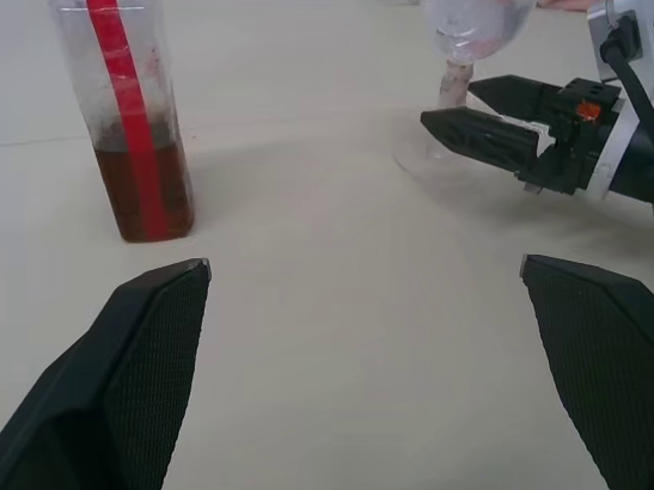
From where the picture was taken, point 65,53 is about 20.0 centimeters away.
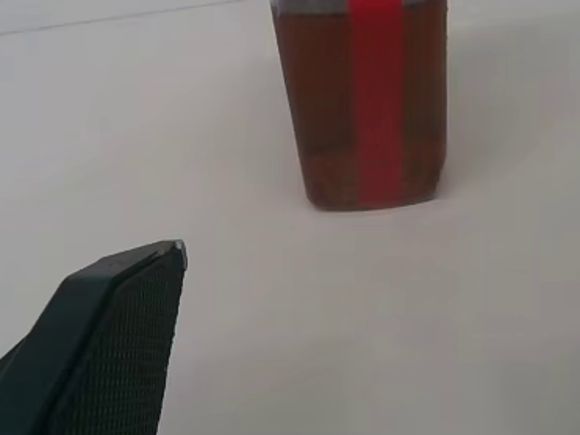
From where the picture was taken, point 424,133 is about 16.9 centimeters away.
